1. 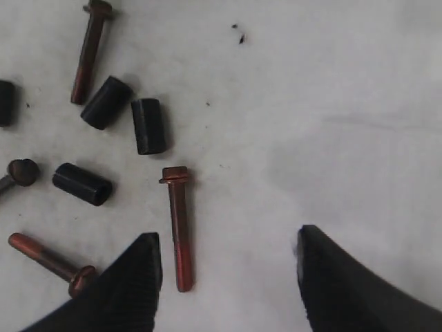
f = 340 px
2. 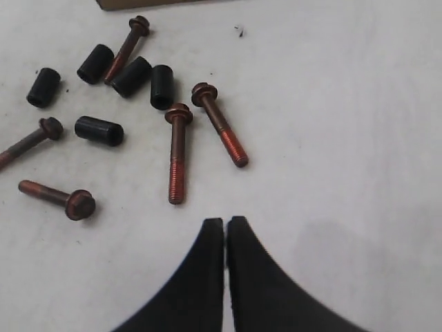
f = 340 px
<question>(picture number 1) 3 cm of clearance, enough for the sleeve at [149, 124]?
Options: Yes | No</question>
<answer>Yes</answer>
